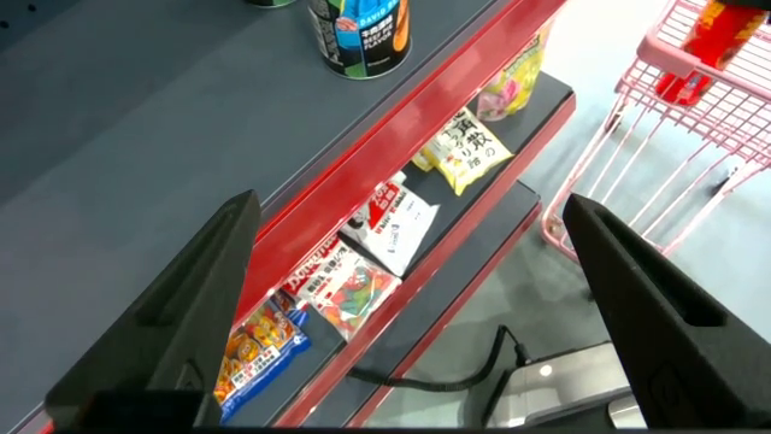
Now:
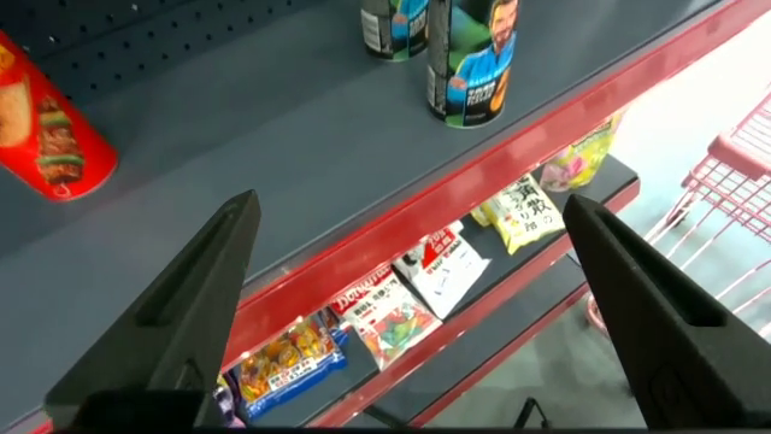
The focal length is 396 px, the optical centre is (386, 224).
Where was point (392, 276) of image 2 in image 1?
[339, 244]
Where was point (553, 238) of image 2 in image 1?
[499, 168]
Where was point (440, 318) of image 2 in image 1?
[398, 276]
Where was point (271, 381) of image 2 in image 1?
[235, 380]
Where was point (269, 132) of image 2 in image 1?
[137, 121]
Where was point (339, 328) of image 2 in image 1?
[296, 308]
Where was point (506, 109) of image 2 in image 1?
[415, 45]
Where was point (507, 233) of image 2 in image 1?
[452, 174]
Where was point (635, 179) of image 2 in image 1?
[570, 93]
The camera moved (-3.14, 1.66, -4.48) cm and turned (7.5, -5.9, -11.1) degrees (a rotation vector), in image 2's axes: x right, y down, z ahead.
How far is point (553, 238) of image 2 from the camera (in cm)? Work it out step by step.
Match in image 1: (499, 168)
Lens distortion: small
With the camera's turn undone = (499, 168) rotated by (-7.5, 5.9, 11.1) degrees = (548, 246)
Shift in y = 246 − 238 = 8 px, too small to triangulate
Estimated depth ≈ 73.7 cm
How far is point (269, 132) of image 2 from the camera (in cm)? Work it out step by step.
Match in image 1: (137, 121)
Lens distortion: small
With the camera's turn undone = (137, 121) rotated by (-7.5, 5.9, 11.1) degrees = (214, 140)
Shift in x = 214 − 269 = -55 px
Pixels from centre = 214 − 386 = -172 px
Depth = (focal length × move right − pixels from centre × move ahead) ÷ shift = (396 × (-3.14) − (-172) × (-4.48)) ÷ (-55) = (-1243.44 − 770.56) ÷ (-55) = -2014 ÷ (-55) = 36.6 cm
